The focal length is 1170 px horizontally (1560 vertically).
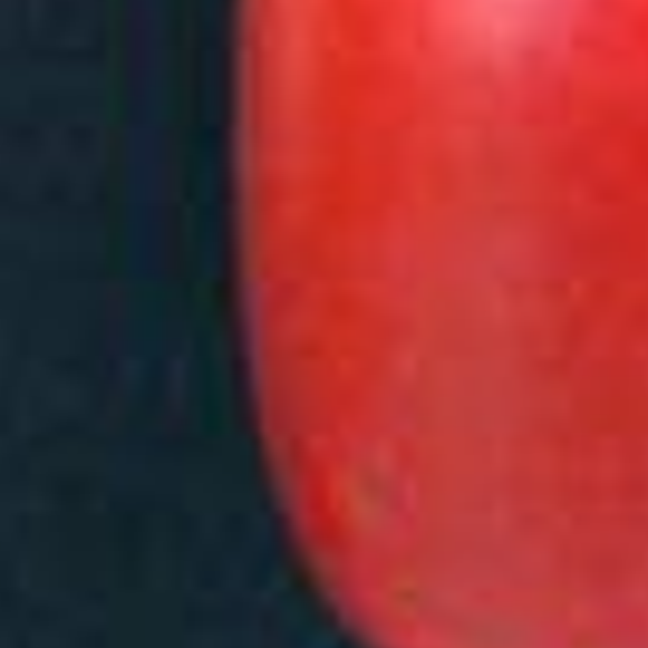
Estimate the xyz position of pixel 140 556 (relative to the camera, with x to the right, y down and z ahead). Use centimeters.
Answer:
(-2.0, 1.9, 13.3)

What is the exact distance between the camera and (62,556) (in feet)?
0.439

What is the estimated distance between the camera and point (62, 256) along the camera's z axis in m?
0.119

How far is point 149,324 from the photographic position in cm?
12.1

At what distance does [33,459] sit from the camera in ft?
0.423

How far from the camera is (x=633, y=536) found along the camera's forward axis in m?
0.090

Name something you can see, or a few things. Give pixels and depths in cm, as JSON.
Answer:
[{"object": "sausage", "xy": [575, 169], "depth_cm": 8.0}]

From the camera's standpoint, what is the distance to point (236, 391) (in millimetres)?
124

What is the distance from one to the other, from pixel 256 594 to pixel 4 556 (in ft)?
0.091

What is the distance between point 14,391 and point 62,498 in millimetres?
11

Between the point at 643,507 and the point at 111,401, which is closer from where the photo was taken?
the point at 643,507

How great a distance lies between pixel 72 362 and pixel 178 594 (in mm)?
25

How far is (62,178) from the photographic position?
0.379 feet

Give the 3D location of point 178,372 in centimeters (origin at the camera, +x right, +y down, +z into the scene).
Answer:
(-1.5, 0.4, 12.3)

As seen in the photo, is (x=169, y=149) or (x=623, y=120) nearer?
(x=623, y=120)

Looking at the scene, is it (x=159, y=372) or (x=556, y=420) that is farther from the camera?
(x=159, y=372)

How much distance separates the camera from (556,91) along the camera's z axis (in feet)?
0.256
